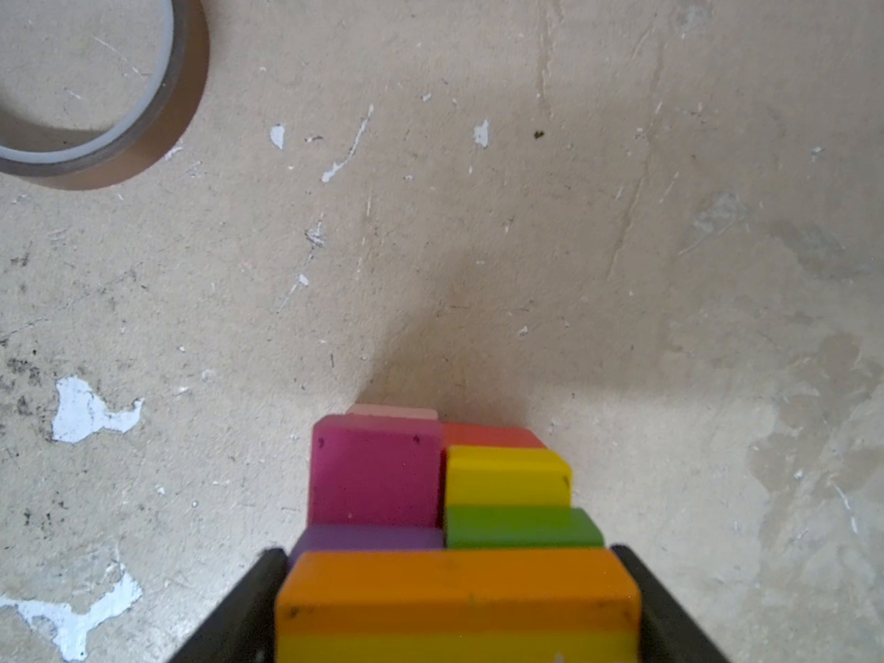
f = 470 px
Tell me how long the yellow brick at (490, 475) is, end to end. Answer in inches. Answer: 1 inch
